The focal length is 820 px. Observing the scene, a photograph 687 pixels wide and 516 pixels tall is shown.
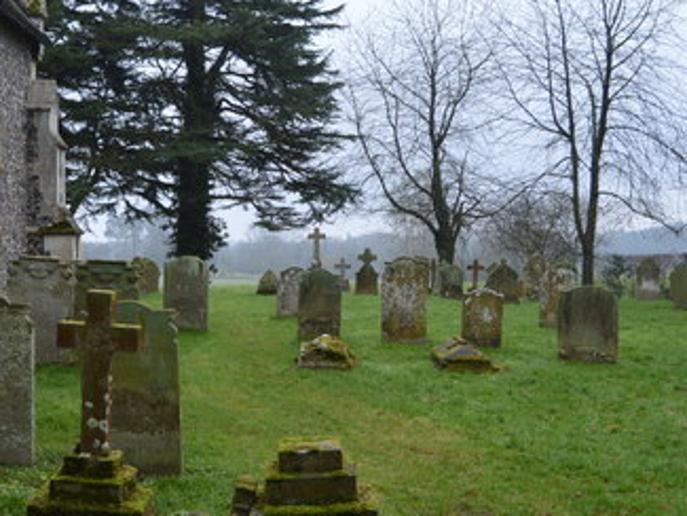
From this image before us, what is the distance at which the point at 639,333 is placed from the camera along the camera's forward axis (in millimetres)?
17644

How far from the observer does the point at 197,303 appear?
16.7 meters

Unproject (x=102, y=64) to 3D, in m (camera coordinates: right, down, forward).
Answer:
(-8.07, -6.45, 27.43)

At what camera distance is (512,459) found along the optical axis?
326 inches

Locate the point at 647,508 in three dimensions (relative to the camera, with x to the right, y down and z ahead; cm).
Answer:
(242, 201, 668)

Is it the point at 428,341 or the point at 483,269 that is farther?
the point at 483,269

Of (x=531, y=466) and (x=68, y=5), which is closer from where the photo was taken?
(x=531, y=466)

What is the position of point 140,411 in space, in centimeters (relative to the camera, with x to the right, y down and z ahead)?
(-178, 134, 705)

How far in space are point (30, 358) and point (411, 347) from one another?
345 inches

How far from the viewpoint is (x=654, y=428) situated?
937 centimetres

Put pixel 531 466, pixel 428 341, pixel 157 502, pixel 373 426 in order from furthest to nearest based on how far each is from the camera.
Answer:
pixel 428 341 > pixel 373 426 > pixel 531 466 > pixel 157 502

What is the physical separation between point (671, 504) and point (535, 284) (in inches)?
784

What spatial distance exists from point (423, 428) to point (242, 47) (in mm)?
21660

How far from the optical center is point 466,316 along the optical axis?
15129mm

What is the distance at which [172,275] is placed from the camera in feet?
54.4

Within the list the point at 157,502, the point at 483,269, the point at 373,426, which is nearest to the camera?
the point at 157,502

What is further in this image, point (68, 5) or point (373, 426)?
point (68, 5)

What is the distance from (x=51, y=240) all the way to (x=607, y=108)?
55.7 ft

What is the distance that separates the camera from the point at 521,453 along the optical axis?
8.52 m

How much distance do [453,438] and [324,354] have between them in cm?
412

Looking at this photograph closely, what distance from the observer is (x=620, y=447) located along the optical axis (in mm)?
8617

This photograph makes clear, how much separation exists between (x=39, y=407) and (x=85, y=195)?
18352mm

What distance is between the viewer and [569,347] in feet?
45.3
